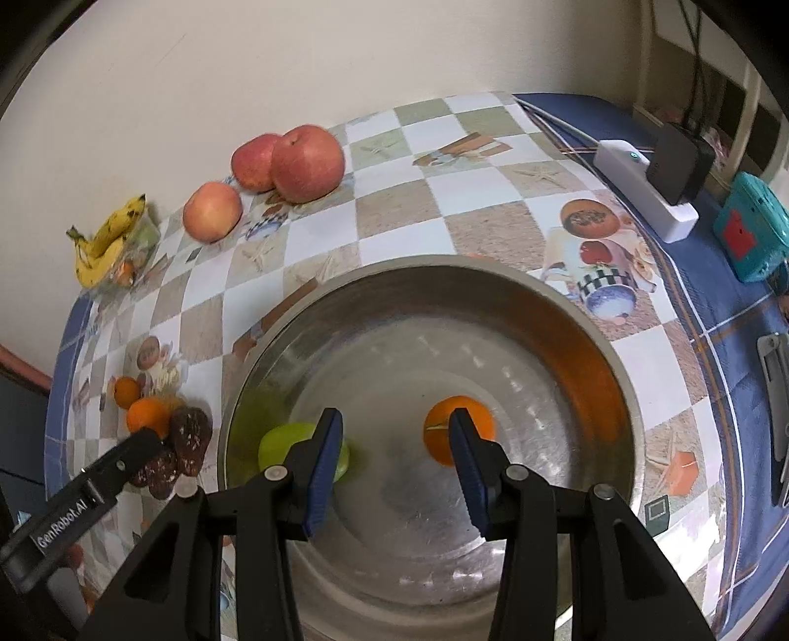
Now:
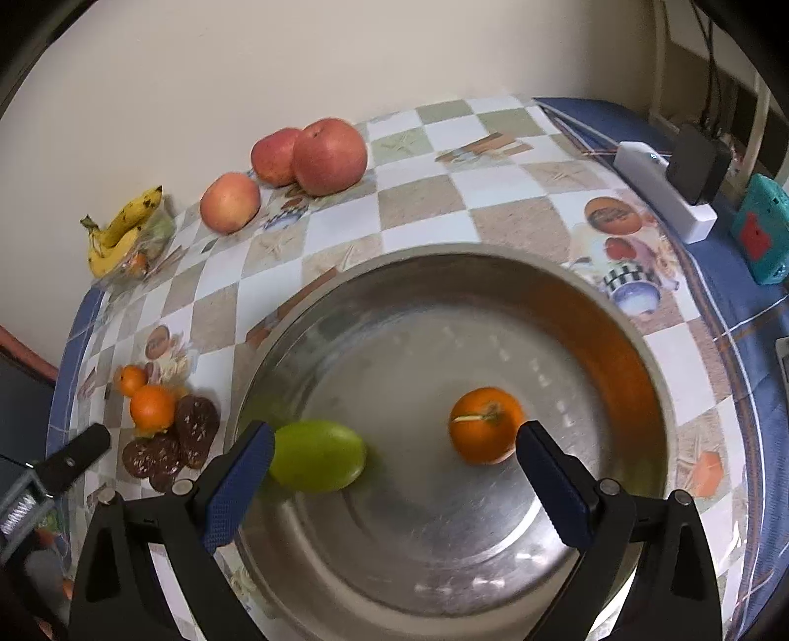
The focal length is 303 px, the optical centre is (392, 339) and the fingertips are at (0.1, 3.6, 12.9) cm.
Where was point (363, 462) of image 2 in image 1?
[347, 466]
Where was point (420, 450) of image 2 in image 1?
[399, 454]
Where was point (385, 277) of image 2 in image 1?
[362, 289]
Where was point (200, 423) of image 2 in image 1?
[194, 433]
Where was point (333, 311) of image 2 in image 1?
[314, 323]
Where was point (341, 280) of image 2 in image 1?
[321, 292]
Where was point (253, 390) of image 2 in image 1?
[242, 401]
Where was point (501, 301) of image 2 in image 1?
[474, 310]
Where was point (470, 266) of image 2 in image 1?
[443, 277]
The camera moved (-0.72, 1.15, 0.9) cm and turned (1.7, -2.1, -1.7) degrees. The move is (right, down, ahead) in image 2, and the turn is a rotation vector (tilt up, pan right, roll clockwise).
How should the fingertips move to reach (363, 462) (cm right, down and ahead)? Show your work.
In image 1: (347, 466)
Lens distortion: too large to triangulate
Estimated depth ≈ 14.7 cm
Right of the camera ≈ -1.5 cm
Down from the camera ≈ 6.3 cm
From the fingertips = (right, down, depth) - fingertips = (-1.5, 6.3, 14.7) - (0.1, 3.6, 12.9) = (-1.6, 2.7, 1.8) cm
Between the fingers? no
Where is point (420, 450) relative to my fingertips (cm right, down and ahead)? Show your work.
In image 1: (399, 454)
Lens distortion: small
Corrected for the turn = (399, 454) rotated by (-1.7, 2.1, 1.7) degrees = (407, 465)
Disparity in y = 465 - 450 = 15 px
Pixels from centre = 465 - 339 = 126 px
Depth = (focal length · move down - pixels from centre · move ahead) / disparity = (303 · 1.15 - 126 · 0.9) / 15 = (348.45 - 113.4) / 15 = 235.05 / 15 = 15.7 cm
Right of the camera ≈ 1.5 cm
Down from the camera ≈ 6.1 cm
From the fingertips = (right, down, depth) - fingertips = (1.5, 6.1, 15.7) - (0.1, 3.6, 12.9) = (1.4, 2.5, 2.8) cm
Between the fingers? no
